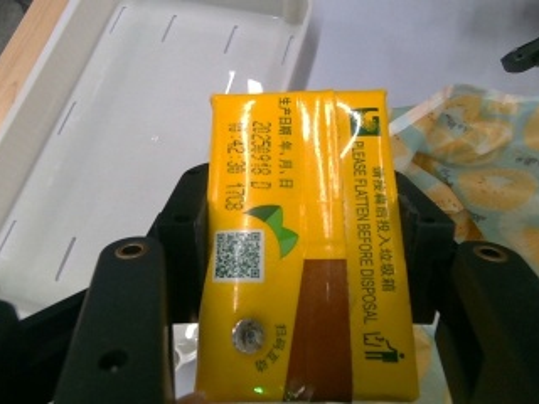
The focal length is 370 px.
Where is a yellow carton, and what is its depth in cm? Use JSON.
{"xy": [307, 324], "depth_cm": 8.1}
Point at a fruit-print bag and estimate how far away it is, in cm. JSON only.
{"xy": [512, 159], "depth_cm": 24.8}
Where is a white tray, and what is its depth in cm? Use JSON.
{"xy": [106, 130], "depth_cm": 31.8}
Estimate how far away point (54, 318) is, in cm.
6.8
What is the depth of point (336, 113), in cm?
9.7
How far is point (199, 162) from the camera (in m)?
0.303
